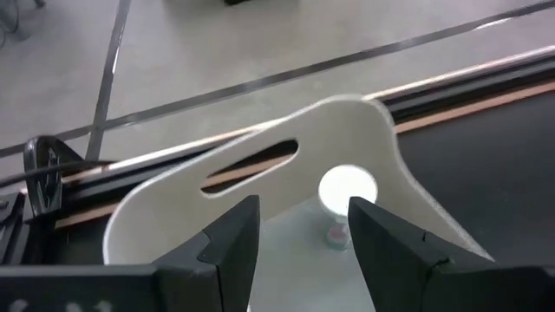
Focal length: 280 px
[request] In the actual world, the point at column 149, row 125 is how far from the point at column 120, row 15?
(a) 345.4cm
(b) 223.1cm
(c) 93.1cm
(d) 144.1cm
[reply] d
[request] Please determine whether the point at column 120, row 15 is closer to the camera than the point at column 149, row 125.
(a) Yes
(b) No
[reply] b
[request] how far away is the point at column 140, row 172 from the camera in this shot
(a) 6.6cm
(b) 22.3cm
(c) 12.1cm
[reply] b
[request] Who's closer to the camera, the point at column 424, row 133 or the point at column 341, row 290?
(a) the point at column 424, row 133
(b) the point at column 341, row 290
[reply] b
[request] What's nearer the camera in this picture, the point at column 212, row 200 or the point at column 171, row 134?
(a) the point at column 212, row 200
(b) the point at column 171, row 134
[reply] a
